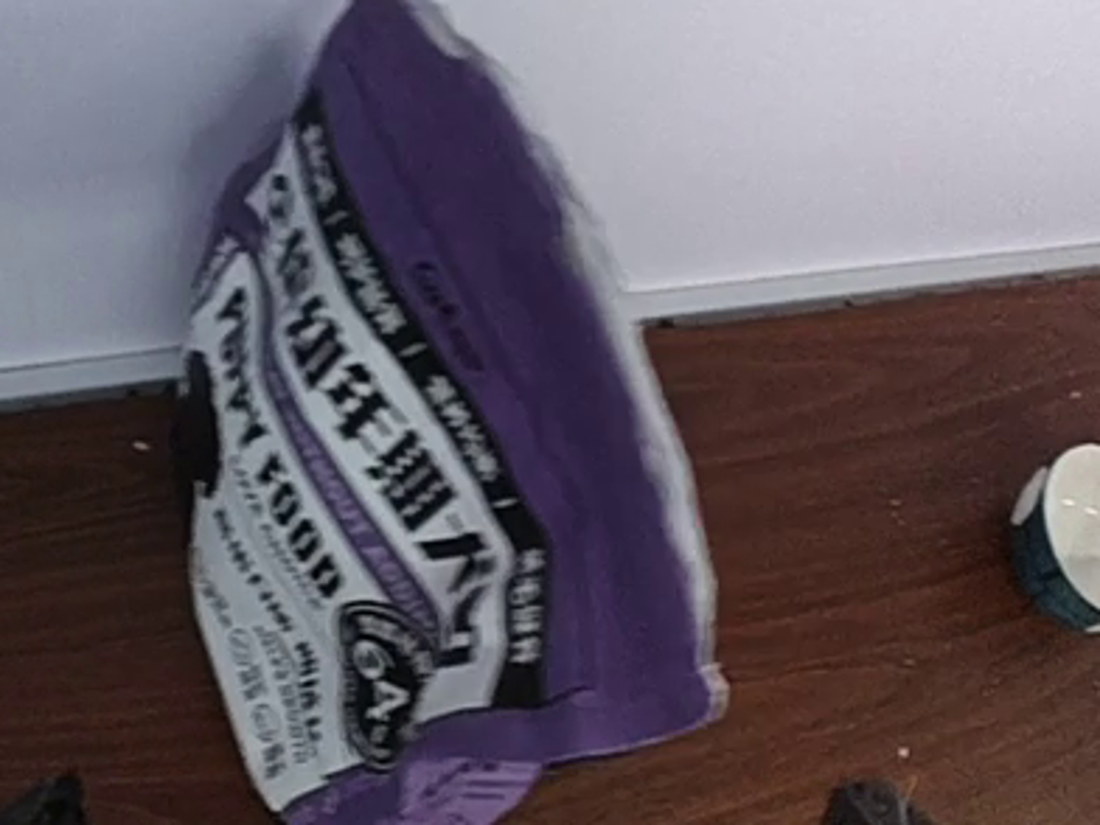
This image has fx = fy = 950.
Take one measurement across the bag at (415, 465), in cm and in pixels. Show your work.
Physical span: about 25.9 cm
Opposite edges: (297, 109), (525, 793)
Apparent span = sqrt((525 - 297)^2 + (793 - 109)^2) = 721 px
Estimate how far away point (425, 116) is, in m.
0.27
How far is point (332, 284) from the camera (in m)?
0.30
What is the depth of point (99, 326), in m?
0.53
